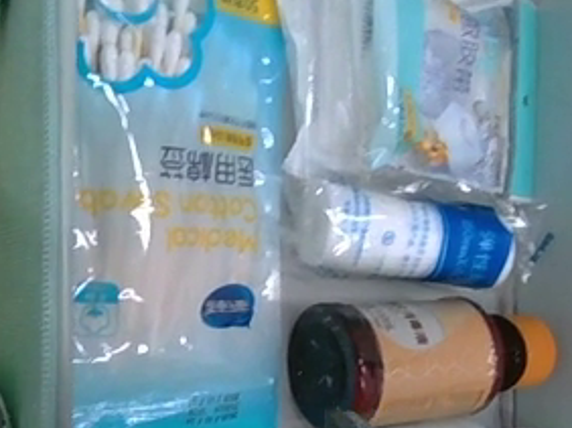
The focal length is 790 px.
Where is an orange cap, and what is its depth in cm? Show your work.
Location: (542, 347)
Endpoints: (531, 317), (539, 382)
Size in the image = √((539 − 531)² + (382 − 317)²) = 65 px
True size ≈ 2.5 cm
Distance = focal length × true size / size in the image = 790 × 2.5 / 65 = 30.4 cm
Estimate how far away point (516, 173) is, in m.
0.312
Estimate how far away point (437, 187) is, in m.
0.290
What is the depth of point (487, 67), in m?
0.291
